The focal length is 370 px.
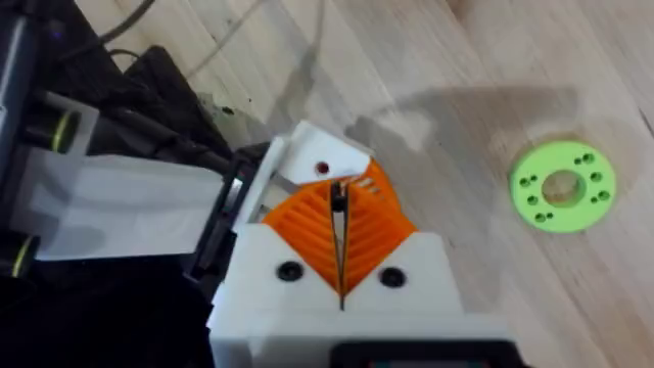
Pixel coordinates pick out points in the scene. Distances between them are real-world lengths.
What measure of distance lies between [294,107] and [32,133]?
0.292 metres

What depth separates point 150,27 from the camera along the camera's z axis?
0.451 meters

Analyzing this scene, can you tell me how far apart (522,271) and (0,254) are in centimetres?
42.7

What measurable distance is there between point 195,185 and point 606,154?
0.372 meters

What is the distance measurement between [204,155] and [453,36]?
0.266 meters

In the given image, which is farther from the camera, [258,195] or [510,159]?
[510,159]

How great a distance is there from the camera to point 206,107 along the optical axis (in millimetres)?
454

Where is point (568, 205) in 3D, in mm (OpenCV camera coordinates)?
(229, 27, 361)

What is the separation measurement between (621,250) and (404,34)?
1.010 ft

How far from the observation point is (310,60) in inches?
16.19

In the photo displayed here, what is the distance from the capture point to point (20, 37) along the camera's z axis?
0.137 metres

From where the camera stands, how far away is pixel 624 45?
339 mm

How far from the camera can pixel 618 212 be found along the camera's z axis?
366 mm

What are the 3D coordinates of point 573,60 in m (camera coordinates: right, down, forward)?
(0.228, -0.111, 0.351)

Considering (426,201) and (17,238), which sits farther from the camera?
(426,201)

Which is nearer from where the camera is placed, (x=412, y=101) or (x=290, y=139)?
(x=290, y=139)

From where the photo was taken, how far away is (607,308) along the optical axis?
1.264 ft

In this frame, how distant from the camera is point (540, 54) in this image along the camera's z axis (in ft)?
1.170

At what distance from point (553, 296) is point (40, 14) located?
469mm

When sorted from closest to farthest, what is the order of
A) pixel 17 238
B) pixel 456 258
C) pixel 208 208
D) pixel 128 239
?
1. pixel 17 238
2. pixel 128 239
3. pixel 208 208
4. pixel 456 258

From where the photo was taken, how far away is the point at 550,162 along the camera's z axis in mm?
354

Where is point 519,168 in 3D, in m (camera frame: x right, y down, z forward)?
(0.183, -0.010, 0.363)

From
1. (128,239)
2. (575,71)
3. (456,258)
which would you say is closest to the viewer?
(128,239)
